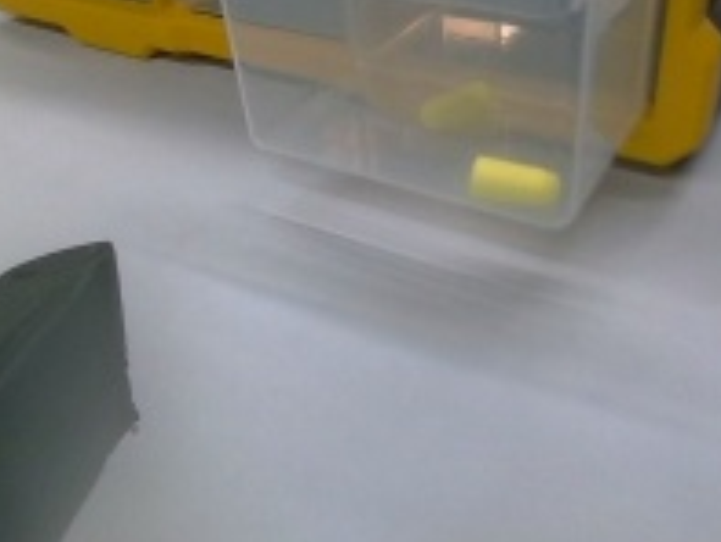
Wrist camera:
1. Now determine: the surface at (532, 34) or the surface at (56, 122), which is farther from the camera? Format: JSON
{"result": "surface at (56, 122)"}
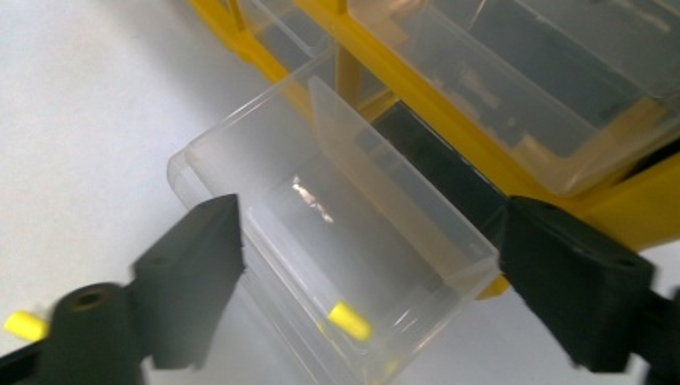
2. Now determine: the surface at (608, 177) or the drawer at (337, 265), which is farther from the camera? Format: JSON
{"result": "drawer at (337, 265)"}
